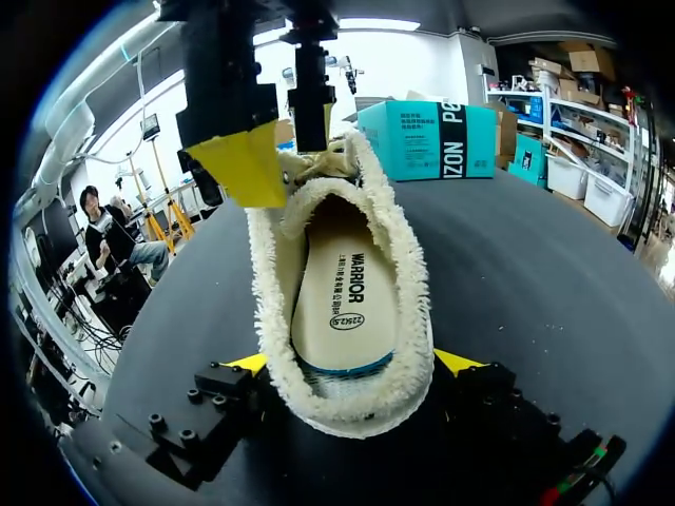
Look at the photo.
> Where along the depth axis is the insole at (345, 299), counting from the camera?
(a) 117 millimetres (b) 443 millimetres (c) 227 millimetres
a
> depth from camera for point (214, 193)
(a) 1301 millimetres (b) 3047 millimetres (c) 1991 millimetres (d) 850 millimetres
c
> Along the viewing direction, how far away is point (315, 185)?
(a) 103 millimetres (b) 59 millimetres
a
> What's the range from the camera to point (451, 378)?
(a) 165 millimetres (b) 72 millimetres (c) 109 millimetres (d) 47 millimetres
b
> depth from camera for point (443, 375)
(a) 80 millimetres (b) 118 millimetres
a
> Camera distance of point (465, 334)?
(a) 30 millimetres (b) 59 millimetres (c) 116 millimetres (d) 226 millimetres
c
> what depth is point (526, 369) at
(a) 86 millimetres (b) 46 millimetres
a
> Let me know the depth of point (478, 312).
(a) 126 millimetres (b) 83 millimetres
a
